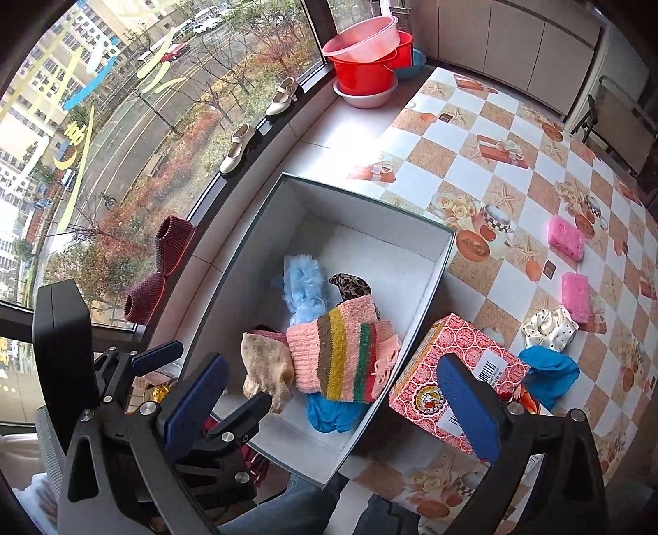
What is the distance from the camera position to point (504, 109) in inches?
12.89

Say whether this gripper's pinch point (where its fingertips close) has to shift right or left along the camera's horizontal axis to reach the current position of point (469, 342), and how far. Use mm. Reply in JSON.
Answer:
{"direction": "right", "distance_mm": 92}

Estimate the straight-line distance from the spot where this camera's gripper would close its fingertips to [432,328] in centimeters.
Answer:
11.1

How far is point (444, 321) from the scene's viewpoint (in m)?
0.167

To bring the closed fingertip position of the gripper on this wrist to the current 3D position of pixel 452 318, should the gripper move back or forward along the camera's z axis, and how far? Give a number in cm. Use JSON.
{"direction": "forward", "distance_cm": 2.9}

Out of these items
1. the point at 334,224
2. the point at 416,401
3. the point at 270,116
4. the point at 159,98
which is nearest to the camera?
the point at 416,401

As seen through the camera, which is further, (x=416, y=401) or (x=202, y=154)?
(x=202, y=154)

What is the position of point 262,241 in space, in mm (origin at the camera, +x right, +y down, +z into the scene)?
(-84, -49, 301)

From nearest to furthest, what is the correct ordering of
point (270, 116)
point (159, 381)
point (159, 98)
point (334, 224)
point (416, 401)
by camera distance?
point (416, 401)
point (334, 224)
point (159, 98)
point (159, 381)
point (270, 116)

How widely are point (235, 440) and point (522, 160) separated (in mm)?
518

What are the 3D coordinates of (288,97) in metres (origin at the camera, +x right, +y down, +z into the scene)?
(-0.194, -0.813, 0.899)

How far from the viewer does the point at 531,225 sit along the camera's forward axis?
28.7 centimetres

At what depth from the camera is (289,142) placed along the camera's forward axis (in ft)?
3.549

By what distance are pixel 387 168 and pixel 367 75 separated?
92.8cm

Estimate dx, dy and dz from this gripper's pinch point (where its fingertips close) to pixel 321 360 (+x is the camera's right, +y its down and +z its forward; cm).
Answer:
(-1.1, 4.1, 11.3)

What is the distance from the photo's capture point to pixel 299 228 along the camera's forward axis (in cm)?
36.4

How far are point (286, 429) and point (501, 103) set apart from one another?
2.232ft

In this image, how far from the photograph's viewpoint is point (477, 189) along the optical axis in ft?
1.045

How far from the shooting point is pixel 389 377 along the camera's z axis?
0.717 feet

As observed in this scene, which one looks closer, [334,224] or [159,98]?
[334,224]

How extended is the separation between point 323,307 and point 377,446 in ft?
0.637

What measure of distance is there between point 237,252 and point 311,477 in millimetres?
250

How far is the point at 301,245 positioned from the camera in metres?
0.356

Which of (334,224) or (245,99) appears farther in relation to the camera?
(245,99)

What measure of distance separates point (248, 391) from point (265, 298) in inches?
5.53

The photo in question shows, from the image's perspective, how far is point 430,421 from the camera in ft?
0.466

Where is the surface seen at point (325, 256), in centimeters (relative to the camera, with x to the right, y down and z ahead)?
(-0.8, -3.4, 34.4)
